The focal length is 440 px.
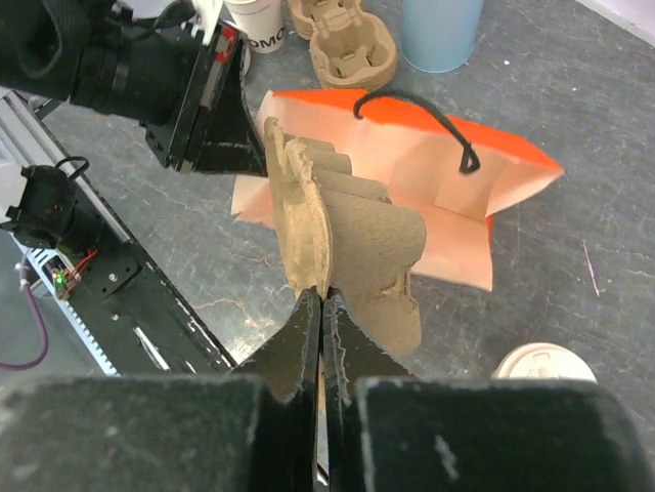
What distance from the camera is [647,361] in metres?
0.488

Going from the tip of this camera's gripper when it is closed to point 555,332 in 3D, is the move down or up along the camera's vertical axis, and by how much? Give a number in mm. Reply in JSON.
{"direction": "down", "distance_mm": 83}

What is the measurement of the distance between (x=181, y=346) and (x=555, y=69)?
2.059ft

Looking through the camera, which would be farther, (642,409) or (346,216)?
(642,409)

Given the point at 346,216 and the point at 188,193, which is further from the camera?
the point at 188,193

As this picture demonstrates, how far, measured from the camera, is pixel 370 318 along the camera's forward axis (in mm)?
166

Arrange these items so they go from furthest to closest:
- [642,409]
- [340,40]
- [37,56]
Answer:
[340,40], [642,409], [37,56]

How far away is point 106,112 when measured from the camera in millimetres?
264

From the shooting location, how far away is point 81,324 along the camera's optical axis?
0.580 m

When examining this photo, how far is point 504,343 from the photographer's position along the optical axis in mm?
512

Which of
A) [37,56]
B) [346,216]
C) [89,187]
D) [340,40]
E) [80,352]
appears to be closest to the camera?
[346,216]

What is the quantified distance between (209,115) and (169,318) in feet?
1.165

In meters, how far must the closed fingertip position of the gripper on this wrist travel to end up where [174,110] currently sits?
0.189

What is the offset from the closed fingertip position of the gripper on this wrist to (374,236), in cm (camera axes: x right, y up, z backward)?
(1.8, 2.1, -0.7)

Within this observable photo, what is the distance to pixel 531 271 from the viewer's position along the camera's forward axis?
1.749 feet

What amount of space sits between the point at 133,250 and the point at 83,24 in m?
0.445

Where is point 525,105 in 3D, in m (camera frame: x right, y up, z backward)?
(0.271, 0.192, -0.602)

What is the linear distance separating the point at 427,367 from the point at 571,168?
31.6 cm

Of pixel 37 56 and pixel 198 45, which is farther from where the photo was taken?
pixel 198 45

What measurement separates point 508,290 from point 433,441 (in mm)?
543

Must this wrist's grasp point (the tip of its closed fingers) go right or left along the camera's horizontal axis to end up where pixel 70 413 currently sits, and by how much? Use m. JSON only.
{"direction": "left", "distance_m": 0.017}

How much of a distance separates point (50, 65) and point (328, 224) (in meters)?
0.179

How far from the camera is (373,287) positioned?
0.538ft

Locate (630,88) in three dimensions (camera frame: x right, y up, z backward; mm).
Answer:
(409, 211, -591)

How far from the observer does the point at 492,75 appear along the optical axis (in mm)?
622

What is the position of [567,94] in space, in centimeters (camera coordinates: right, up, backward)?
(32.7, 20.6, -59.9)

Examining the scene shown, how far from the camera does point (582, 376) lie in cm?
38.6
